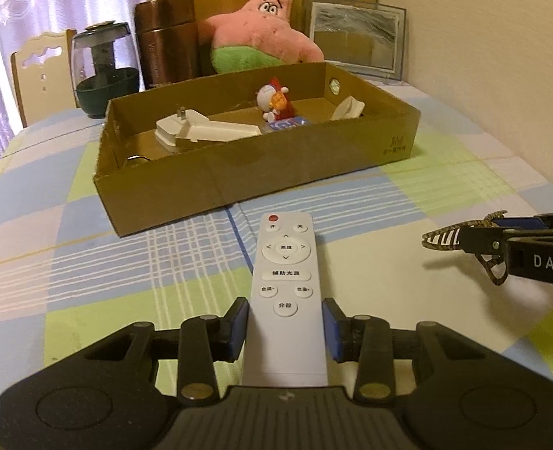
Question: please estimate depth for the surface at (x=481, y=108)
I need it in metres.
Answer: 0.425 m.

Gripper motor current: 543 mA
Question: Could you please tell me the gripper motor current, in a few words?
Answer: 543 mA

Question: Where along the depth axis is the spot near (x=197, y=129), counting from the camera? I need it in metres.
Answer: 0.318 m.

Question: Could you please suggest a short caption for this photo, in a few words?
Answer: Gripper around a white remote

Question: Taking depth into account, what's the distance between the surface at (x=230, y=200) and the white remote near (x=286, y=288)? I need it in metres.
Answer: 0.135 m.

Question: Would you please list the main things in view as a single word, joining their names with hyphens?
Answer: remote-box-starfish-jar-gripper-tablecloth

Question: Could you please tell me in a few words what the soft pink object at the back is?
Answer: A plush starfish

